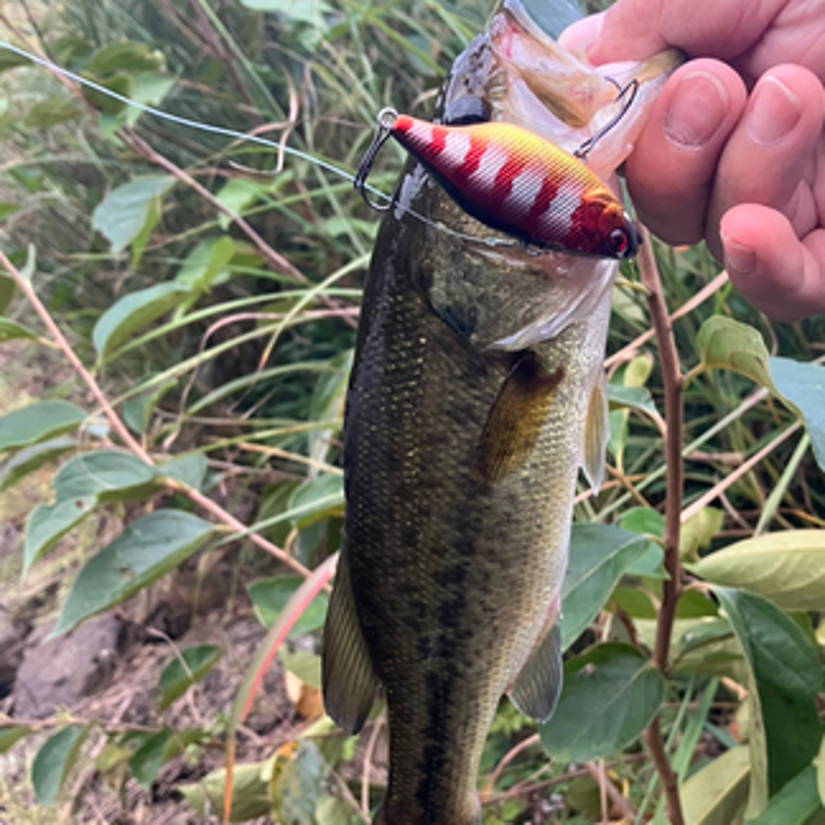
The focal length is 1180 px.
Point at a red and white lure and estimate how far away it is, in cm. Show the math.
Position in the image: (515, 182)
Opposite edges: (378, 126), (635, 232)
Span in the image = √((635 − 378)² + (232 − 126)²) = 278 px
Real span ≈ 5.3 cm
Depth = focal length × real span ÷ span in the image = 1180 × 5.3 ÷ 278 = 22.5 cm
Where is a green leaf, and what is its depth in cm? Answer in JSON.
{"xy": [808, 566], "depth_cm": 35.3}
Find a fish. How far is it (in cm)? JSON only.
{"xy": [462, 500], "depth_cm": 28.9}
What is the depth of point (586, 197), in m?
0.228
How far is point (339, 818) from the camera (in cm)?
45.8
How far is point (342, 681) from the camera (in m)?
0.315
